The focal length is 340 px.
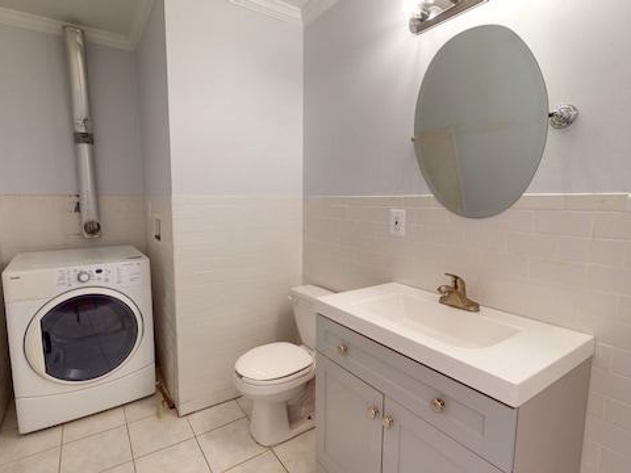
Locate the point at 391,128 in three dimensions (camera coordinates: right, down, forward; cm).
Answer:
(36, -53, 166)

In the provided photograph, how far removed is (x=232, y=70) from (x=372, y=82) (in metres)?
0.84

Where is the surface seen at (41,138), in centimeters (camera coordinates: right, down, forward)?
(-194, -69, 227)

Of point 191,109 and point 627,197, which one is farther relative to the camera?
point 191,109

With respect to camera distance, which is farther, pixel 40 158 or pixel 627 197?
pixel 40 158

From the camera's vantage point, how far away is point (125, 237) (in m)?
2.63

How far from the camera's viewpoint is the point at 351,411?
1.29 metres

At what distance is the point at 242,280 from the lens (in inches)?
83.9

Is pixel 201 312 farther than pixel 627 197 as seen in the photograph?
Yes

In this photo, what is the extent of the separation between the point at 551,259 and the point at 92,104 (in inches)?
116

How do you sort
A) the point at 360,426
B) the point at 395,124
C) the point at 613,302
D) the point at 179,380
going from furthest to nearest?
1. the point at 179,380
2. the point at 395,124
3. the point at 360,426
4. the point at 613,302

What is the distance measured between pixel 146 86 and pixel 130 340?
170 centimetres

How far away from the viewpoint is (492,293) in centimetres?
133

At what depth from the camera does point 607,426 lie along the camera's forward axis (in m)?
1.06

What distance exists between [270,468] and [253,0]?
256 cm

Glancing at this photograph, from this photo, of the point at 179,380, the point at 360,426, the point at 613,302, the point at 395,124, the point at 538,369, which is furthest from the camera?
the point at 179,380

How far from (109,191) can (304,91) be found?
5.51 ft

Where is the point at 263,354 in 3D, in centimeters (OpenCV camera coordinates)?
(-30, 66, 186)

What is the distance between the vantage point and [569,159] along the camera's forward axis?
43.0 inches

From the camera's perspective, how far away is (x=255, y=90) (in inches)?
80.5

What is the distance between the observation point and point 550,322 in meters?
1.17

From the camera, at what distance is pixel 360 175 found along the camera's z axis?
1.84m

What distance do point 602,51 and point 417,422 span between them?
1217 millimetres
